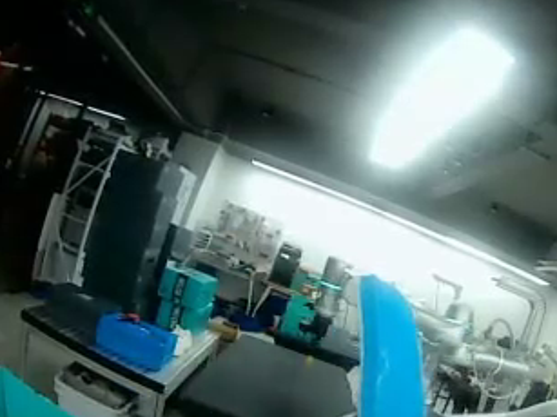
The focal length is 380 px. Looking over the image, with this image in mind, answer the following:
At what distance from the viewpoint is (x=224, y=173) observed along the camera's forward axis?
580.7 centimetres

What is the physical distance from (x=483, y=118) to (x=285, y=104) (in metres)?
2.496

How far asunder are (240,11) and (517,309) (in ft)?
17.174

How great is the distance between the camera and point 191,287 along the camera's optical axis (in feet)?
6.057

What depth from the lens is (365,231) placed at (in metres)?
5.332

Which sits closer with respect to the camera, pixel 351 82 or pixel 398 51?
pixel 398 51

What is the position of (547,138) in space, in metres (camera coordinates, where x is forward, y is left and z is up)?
(2.169, -1.805, 0.565)

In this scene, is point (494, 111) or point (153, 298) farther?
point (494, 111)

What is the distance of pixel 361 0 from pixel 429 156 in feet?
7.298

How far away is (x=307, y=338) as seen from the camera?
262.3 cm

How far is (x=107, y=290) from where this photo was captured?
1.650 metres

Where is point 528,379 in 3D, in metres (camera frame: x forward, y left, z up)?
(1.315, -1.087, -0.767)

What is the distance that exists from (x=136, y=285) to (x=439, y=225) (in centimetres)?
419.4

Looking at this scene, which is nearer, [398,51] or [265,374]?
[265,374]

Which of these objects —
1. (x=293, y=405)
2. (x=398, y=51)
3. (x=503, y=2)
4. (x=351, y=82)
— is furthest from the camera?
(x=351, y=82)

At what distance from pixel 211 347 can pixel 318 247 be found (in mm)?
3707

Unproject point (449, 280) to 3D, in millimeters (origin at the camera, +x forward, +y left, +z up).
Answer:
(4935, -2382, -999)

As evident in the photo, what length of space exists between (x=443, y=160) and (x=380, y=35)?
196.3 centimetres

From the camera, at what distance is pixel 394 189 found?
5074mm

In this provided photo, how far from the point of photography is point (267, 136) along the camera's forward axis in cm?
531.9

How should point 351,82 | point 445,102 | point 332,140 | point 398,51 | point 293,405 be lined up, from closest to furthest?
1. point 293,405
2. point 445,102
3. point 398,51
4. point 351,82
5. point 332,140

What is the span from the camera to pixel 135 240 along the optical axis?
1678 mm

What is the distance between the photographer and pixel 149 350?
52.22 inches
